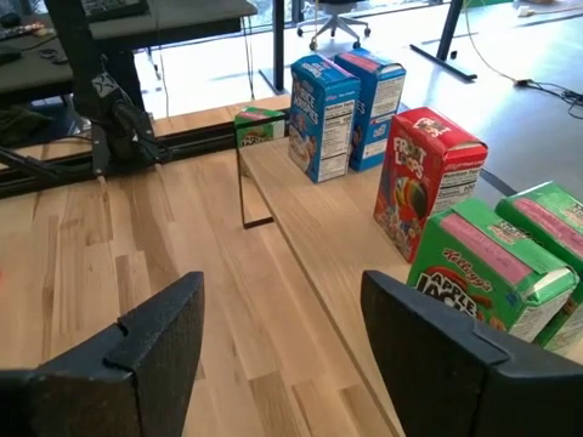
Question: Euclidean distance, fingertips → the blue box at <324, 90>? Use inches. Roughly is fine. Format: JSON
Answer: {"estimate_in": 13}

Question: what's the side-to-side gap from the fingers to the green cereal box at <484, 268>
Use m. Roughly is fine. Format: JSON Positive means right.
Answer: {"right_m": 0.12}

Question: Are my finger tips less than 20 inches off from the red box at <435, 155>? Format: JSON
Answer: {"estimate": true}

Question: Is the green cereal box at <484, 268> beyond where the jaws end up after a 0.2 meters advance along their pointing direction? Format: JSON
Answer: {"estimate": false}

